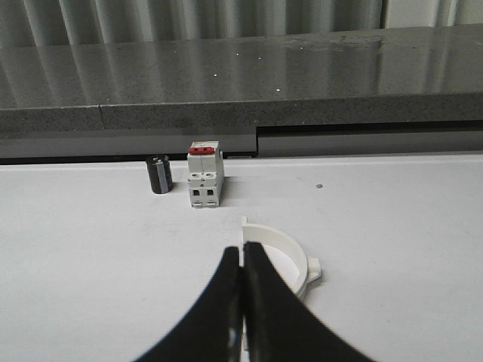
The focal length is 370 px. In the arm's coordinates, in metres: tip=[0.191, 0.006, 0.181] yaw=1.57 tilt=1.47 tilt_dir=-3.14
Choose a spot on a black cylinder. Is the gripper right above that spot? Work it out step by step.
Black cylinder: pixel (158, 164)
Spot straight below the gripper: below the picture
Error right in the picture ≈ -0.119 m
Error up in the picture ≈ 0.350 m
Picture right, in the arm's axes = (cos(yaw), sin(yaw)) = (cos(1.57), sin(1.57)) = (0.001, 1.000)
Picture up, in the arm's axes = (-sin(yaw), cos(yaw)) = (-1.000, 0.001)
Move = error right · picture right + error up · picture up = -0.119 · (0.001, 1.000) + 0.350 · (-1.000, 0.001) = (-0.350, -0.119) m
New position = tip + move = (0.191, 0.006) + (-0.350, -0.119) = (-0.159, -0.113) m
Length of the move = √((-0.350)² + (-0.119)²) = 0.370 m
Lined up (within 0.02 m)? 0.370 ≥ 0.02, so no
